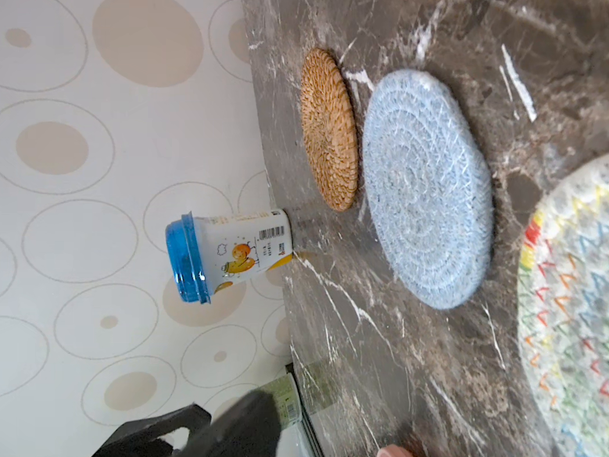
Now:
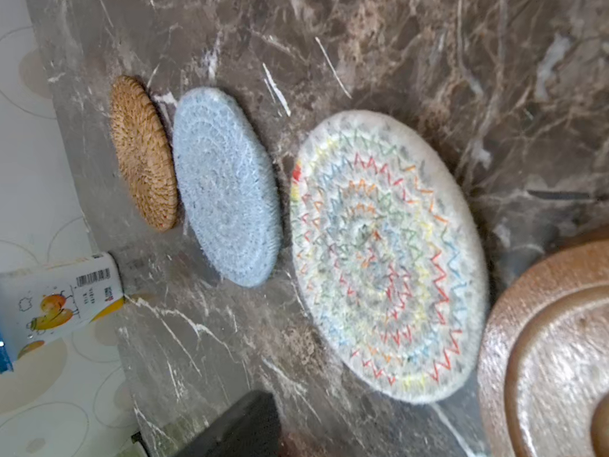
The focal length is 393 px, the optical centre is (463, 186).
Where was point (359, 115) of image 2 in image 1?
out of view
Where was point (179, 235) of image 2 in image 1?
[354, 219]
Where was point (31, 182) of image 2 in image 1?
[231, 137]
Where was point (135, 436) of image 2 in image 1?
[288, 366]
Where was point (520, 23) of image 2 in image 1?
out of view
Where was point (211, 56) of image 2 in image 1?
[424, 31]
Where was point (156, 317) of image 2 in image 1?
[319, 283]
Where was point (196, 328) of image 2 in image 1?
[358, 311]
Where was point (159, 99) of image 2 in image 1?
[351, 77]
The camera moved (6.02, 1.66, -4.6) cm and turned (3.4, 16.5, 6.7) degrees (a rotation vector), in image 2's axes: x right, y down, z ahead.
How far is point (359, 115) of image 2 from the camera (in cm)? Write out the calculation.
Same point in image 1: out of view, so can't triangulate
Depth by eye ≈ 13.0 cm
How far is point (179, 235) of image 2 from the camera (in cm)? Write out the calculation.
Same point in image 1: (354, 219)
Lens distortion: small
Corrected for the turn = (354, 219) rotated by (-3.4, -16.5, -6.7) degrees = (223, 270)
Shift in x = 223 − 179 = 44 px
Pixels from centre = 223 − 463 = -240 px
Depth = (focal length × move right − pixels from centre × move ahead) ÷ shift = (393 × 6.02 − (-240) × (-4.6)) ÷ 44 = (2365.86 − 1104) ÷ 44 = 1261.86 ÷ 44 = 28.7 cm
